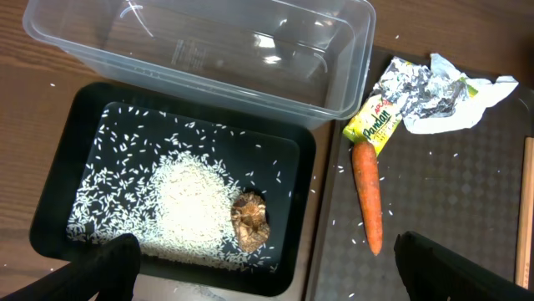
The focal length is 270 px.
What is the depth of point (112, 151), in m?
0.32
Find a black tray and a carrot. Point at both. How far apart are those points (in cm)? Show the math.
Black tray: at (50, 208), depth: about 28.1 cm
Carrot: at (370, 196), depth: about 32.0 cm
Gap across the image: about 34.9 cm
Depth gap = 32.0 - 28.1 = 3.9 cm
Total distance = sqrt(gap across the image^2 + depth gap^2) = sqrt(34.9^2 + 3.9^2) = 35.1 cm
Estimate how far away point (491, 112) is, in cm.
37.6
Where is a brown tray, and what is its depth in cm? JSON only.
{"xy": [451, 192], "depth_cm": 35.3}
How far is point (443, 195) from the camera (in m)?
0.35
